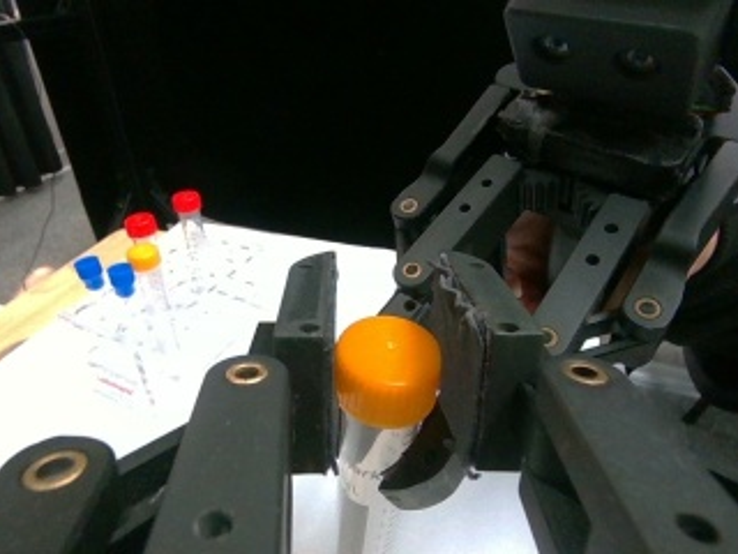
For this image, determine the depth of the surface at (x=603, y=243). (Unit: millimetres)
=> 126
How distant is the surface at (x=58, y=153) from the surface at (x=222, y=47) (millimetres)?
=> 1834
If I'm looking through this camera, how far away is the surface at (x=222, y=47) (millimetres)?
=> 1036
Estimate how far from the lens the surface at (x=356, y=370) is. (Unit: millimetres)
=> 84
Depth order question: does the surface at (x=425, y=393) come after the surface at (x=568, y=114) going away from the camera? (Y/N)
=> N
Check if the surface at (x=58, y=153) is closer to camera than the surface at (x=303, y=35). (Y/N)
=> N
